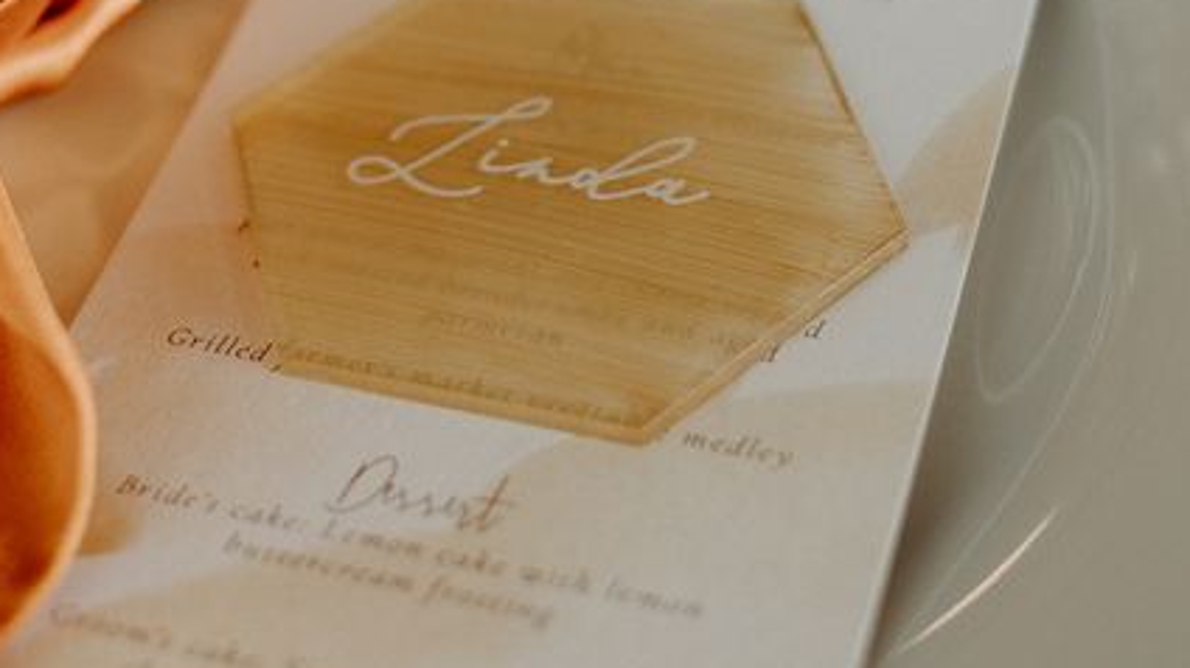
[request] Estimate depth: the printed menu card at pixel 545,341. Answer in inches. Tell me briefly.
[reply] Approximately 18.6 inches.
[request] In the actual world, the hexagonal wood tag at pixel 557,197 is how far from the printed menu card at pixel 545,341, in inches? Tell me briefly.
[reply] Around 0.9 inches, point to point.
